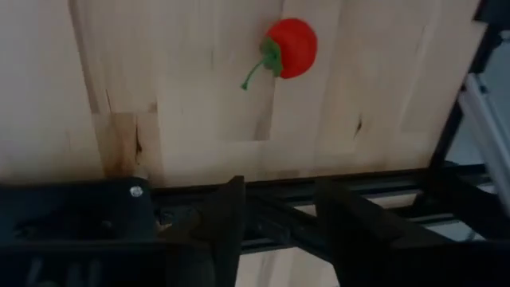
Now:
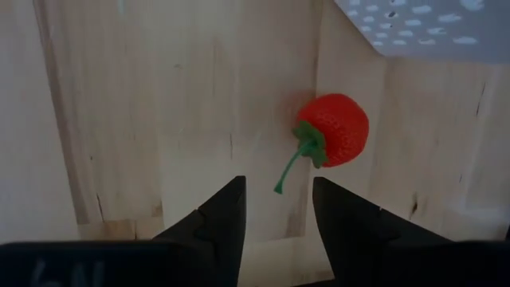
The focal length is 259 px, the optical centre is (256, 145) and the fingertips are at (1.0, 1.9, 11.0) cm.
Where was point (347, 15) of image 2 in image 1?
out of view
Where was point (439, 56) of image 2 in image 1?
out of view
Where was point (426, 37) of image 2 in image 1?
out of view
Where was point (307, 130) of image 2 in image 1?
[270, 46]
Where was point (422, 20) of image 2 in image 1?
out of view
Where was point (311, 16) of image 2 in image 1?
out of view
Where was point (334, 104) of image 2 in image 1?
[291, 25]
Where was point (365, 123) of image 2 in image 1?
[314, 43]
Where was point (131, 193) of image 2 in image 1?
[133, 92]
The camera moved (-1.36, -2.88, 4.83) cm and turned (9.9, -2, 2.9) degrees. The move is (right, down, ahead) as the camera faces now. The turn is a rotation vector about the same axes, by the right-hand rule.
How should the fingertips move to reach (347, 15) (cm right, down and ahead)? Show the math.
Same point in image 1: out of view, so can't triangulate
Depth by eye: about 13.8 cm
Right of the camera = (x - centre x) * depth / focal length = (347 - 256) * 13.8 / 259 = 4.8 cm
Down from the camera = (y - centre y) * depth / focal length = (15 - 145) * 13.8 / 259 = -6.9 cm
Offset = (right, down, depth) - fingertips = (4.8, -6.9, 13.8) - (1.0, 1.9, 11.0) = (3.8, -8.8, 2.8) cm
Between the fingers? no
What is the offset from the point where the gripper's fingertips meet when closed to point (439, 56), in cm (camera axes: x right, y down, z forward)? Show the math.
Same point in image 1: out of view, so can't triangulate
Depth by eye: about 11.5 cm
Right of the camera = (x - centre x) * depth / focal length = (439 - 256) * 11.5 / 259 = 8.1 cm
Down from the camera = (y - centre y) * depth / focal length = (56 - 145) * 11.5 / 259 = -4.0 cm
Offset = (right, down, depth) - fingertips = (8.1, -4.0, 11.5) - (1.0, 1.9, 11.0) = (7.1, -5.9, 0.5) cm
Between the fingers? no
